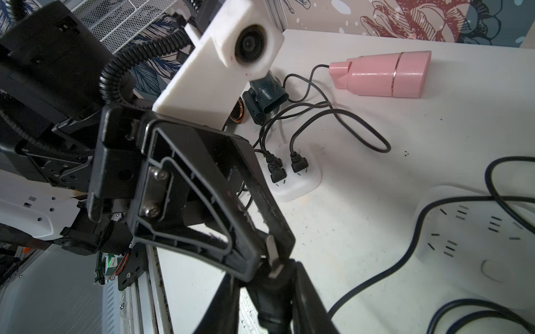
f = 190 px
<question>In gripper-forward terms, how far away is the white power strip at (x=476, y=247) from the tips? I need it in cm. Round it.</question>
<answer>9 centimetres</answer>
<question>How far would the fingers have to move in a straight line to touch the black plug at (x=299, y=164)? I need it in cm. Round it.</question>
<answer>24 centimetres</answer>
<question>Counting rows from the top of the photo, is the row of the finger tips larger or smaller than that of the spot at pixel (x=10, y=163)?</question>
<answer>larger</answer>
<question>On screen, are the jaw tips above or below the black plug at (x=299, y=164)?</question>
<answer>below</answer>
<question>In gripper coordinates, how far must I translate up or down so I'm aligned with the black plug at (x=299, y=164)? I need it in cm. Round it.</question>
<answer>down by 5 centimetres</answer>
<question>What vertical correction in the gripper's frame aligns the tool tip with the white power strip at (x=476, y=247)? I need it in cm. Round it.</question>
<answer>down by 8 centimetres</answer>
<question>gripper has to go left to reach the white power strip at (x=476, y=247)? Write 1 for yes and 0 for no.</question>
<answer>0</answer>
